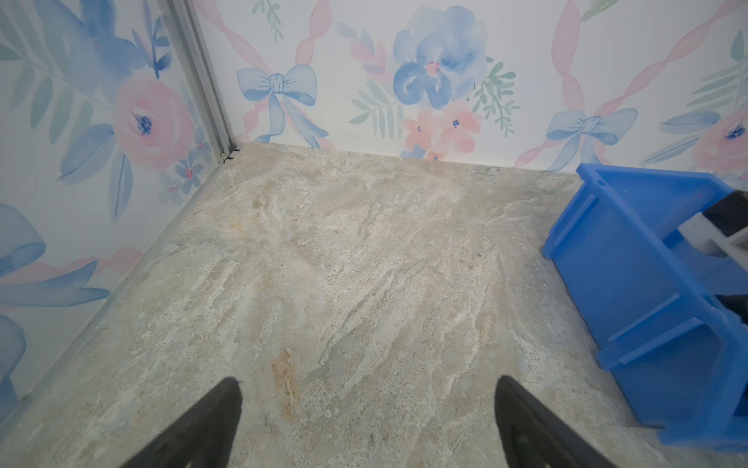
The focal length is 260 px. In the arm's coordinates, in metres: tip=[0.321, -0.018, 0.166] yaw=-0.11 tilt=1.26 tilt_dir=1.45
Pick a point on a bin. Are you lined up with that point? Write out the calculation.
Bin: at (645, 285)
Where the gripper would land, going straight down: (357, 463)
Gap right in the image ≈ 0.239 m
Gap up in the image ≈ 0.100 m
Image right, in the arm's axes = (cos(yaw), sin(yaw)) = (cos(-0.11), sin(-0.11)) = (0.994, -0.110)
Image up, in the arm's axes = (-sin(yaw), cos(yaw)) = (0.110, 0.994)
Move = gap right * image right + gap up * image up = 0.239 * (0.994, -0.110) + 0.100 * (0.110, 0.994) = (0.249, 0.073) m
New position = tip + move = (0.321, -0.018) + (0.249, 0.073) = (0.570, 0.055) m
Distance to move = sqrt(0.249^2 + 0.073^2) = 0.259 m
Lined up (within 0.02 m)? 0.259 >= 0.02, so no
